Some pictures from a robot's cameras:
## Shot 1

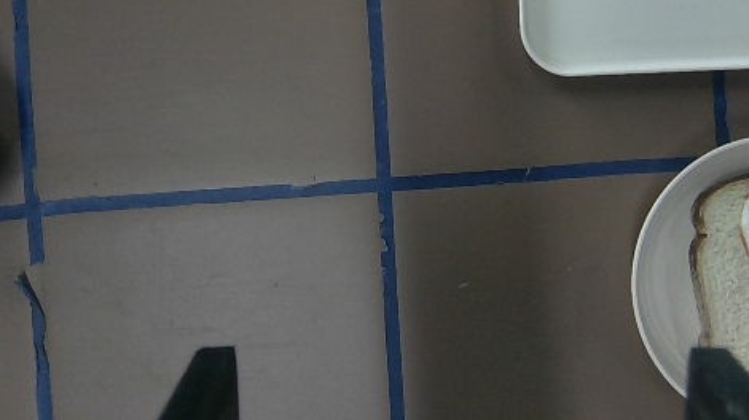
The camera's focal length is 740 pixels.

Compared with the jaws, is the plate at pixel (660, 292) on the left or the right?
Right.

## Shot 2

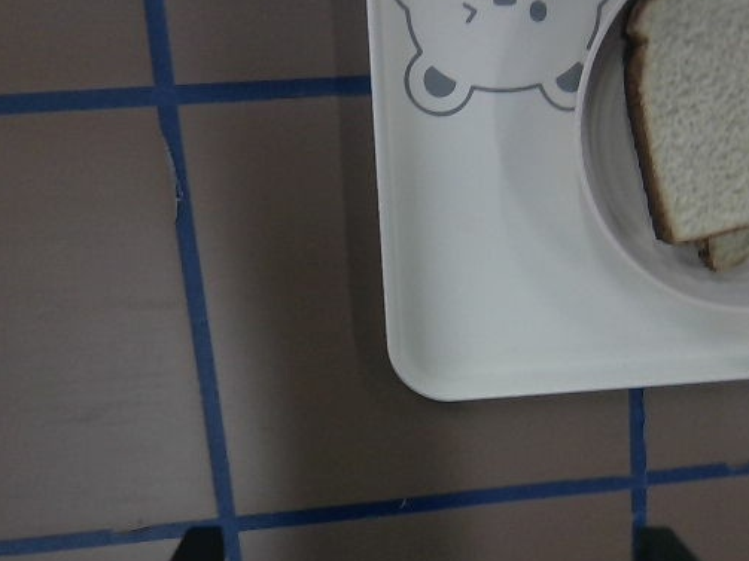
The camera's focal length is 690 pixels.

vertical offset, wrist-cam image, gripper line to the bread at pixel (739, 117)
Up 5.0 in.

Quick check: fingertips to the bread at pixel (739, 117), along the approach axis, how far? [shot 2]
8.4 in.

